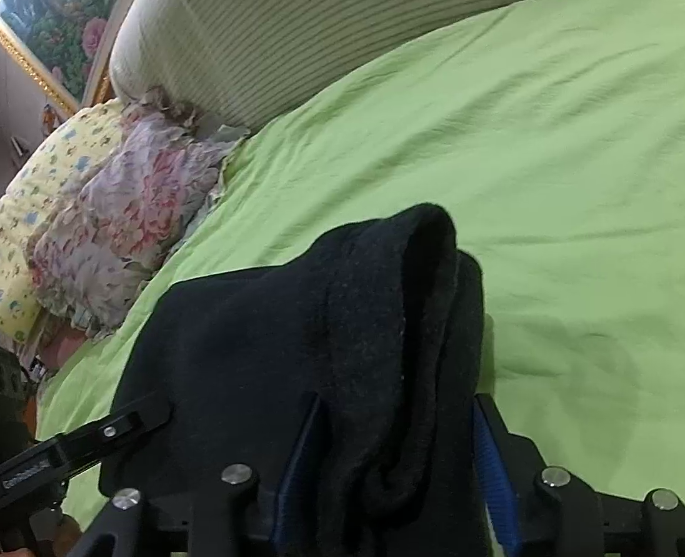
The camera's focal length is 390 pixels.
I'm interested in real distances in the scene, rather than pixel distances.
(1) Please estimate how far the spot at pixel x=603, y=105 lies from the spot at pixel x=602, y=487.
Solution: 21.3 cm.
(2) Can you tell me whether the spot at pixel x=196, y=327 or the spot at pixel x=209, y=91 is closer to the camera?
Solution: The spot at pixel x=196, y=327.
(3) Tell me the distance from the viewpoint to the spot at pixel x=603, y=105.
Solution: 17.6 cm.
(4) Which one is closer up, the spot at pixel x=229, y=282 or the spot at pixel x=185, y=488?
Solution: The spot at pixel x=185, y=488.
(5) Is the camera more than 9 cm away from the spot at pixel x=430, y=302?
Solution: Yes.
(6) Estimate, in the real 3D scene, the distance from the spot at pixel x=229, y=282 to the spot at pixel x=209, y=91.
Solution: 47.4 cm.
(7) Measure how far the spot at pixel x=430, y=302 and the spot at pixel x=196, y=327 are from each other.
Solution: 13.5 cm.
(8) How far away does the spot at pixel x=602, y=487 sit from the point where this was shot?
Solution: 9.0 cm.
